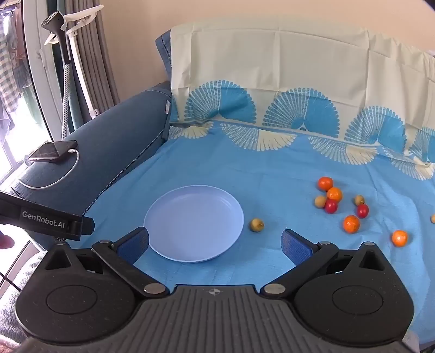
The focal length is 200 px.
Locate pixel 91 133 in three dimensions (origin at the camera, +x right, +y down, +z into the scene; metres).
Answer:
(-0.318, -0.125, 0.440)

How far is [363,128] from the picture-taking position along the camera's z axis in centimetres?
53.6

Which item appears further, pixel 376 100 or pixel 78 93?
pixel 78 93

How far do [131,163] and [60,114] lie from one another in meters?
0.771

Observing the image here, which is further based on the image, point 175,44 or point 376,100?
point 175,44

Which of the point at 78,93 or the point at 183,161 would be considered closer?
the point at 183,161

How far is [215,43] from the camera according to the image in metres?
0.562

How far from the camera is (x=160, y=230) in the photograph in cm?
38.0

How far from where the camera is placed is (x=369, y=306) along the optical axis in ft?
0.128

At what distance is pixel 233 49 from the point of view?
0.556 metres

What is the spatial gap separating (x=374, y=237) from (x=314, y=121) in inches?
16.64

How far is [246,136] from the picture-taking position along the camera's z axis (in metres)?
0.625

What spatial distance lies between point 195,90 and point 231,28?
0.252 metres

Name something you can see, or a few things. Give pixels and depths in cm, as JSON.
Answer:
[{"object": "black phone", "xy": [53, 152], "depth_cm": 35.0}, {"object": "empty pale blue plate", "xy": [195, 222], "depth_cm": 38.8}, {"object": "blue sofa armrest", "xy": [109, 146], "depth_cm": 45.7}, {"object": "cream backrest cover", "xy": [272, 59], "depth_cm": 53.9}, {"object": "small yellow-green fruit", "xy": [256, 224], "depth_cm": 36.3}]

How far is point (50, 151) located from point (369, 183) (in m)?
0.795

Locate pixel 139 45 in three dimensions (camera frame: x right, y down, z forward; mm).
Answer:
(-364, -658, 764)

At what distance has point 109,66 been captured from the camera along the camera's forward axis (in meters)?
0.853

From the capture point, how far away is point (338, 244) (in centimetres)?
31.6
